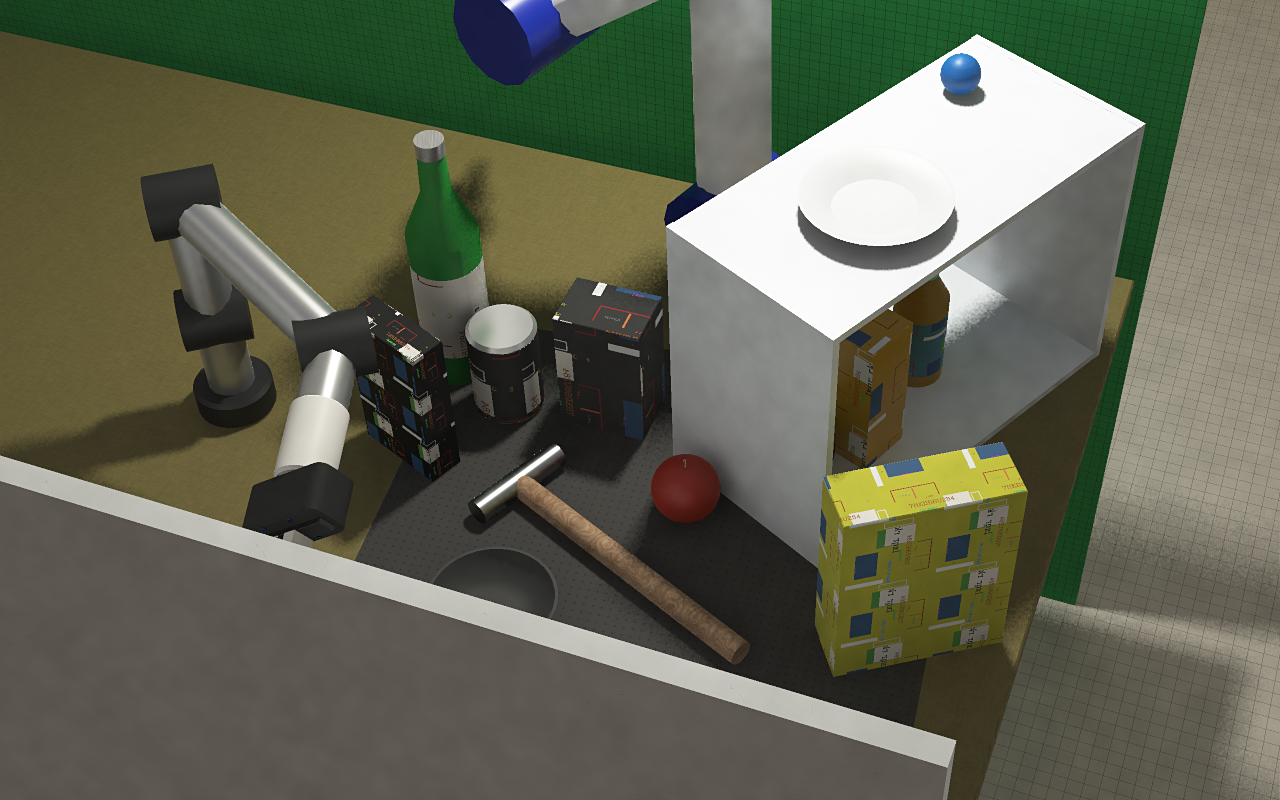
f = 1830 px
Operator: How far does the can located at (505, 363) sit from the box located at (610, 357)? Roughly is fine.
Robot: Estimated: 0.1 meters.
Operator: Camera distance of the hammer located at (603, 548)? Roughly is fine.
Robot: The camera is 1.8 meters from the hammer located at (603, 548).
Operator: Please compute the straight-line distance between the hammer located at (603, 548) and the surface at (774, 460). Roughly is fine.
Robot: Roughly 0.2 meters in a straight line.
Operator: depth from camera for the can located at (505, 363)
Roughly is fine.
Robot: That's 1.9 meters.
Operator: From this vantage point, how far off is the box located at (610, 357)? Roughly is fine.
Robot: It's roughly 1.8 meters from the lens.
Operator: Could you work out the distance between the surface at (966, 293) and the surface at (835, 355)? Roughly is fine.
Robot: 0.5 meters
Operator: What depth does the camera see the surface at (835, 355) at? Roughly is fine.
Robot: The depth is 1.6 meters.
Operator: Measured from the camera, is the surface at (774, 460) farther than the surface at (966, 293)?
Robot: No
